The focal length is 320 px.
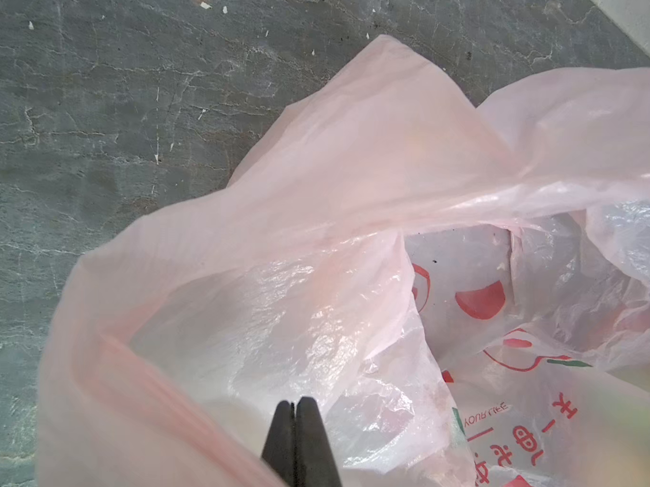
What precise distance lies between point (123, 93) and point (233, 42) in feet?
0.286

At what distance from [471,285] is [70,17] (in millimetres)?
374

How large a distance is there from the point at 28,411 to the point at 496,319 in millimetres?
378

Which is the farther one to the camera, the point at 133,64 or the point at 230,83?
the point at 230,83

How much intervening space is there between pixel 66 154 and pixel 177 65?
92 mm

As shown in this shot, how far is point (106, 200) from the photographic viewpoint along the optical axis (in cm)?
19.4

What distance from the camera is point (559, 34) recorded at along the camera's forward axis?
40.4 centimetres

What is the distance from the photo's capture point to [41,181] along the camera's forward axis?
0.179 metres

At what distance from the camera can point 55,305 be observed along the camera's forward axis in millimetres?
180

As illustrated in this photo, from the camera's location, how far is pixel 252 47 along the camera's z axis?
0.786 feet

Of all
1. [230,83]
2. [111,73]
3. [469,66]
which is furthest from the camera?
[469,66]

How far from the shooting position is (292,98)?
25.2cm

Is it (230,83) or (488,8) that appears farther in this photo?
(488,8)

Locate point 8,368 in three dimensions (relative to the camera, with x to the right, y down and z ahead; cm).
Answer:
(-18.3, 6.8, 16.9)

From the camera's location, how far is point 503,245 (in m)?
0.346

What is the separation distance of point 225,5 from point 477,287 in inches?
12.51

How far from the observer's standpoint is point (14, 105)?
0.573ft

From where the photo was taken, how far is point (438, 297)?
1.006 ft

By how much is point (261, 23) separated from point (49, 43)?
14.3 centimetres

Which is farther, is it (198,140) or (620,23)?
(620,23)

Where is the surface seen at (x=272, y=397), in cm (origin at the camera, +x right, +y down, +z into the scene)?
(-2.8, 7.4, 16.2)

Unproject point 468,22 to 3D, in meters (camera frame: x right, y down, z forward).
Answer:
(0.145, -0.211, 0.340)

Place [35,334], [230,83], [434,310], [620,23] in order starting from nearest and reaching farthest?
1. [35,334]
2. [230,83]
3. [434,310]
4. [620,23]
